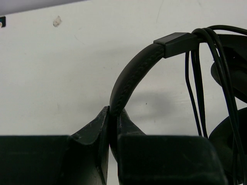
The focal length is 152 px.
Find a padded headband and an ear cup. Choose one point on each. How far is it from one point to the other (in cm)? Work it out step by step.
Padded headband: pixel (131, 77), depth ≈ 11.6 cm
Ear cup: pixel (240, 80), depth ≈ 12.6 cm
Difference in the image plane ≈ 9.2 cm
Depth difference = 12.6 − 11.6 = 1.0 cm
Straight-line distance = √(difference in the image plane² + depth difference²) = √(9.2² + 1.0²) = 9.3 cm
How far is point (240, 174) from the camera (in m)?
0.148
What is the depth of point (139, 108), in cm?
36.1
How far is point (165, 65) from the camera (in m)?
0.368
